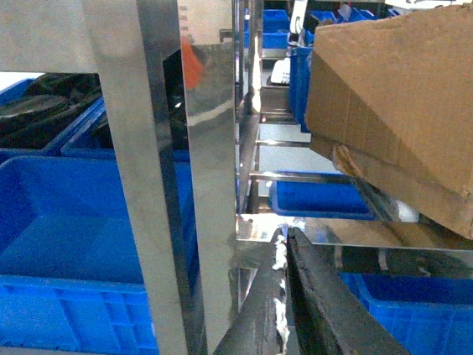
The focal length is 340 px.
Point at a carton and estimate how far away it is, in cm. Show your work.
Location: (416, 115)
Endpoints: (410, 13), (410, 206)
Size in the image = 206 - 13 = 193 px
Physical size ≈ 19.4 cm
Depth = focal length × physical size / size in the image = 340 × 19.4 / 193 = 34.2 cm
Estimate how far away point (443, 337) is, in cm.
57.2
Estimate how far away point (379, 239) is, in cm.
31.5
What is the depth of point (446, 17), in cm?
28.5
